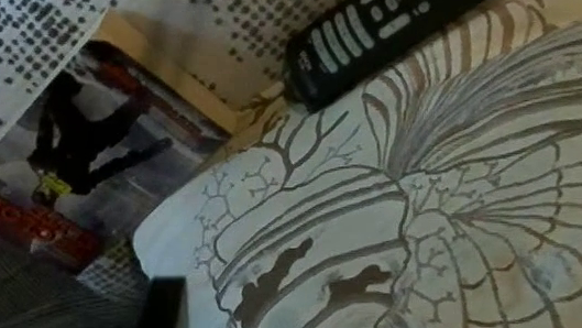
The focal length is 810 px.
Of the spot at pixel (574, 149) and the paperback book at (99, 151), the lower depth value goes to the spot at pixel (574, 149).
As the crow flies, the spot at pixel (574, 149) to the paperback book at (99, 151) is 28.3 cm.
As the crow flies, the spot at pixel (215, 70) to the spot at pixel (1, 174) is 15.5 cm.
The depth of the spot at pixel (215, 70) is 50.8 cm.
